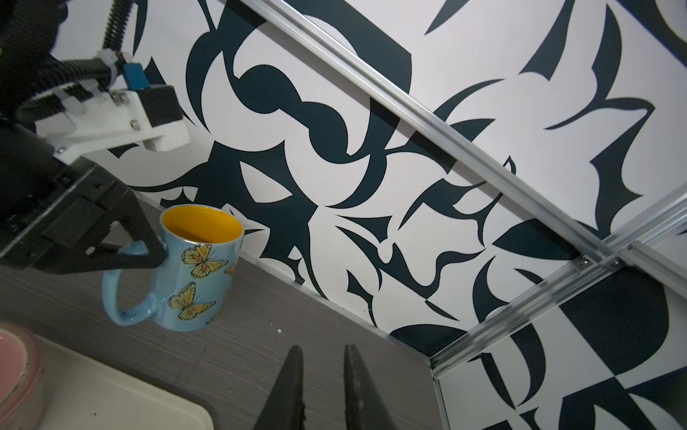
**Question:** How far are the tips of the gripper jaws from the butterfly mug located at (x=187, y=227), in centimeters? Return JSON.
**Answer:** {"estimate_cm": 26.7}

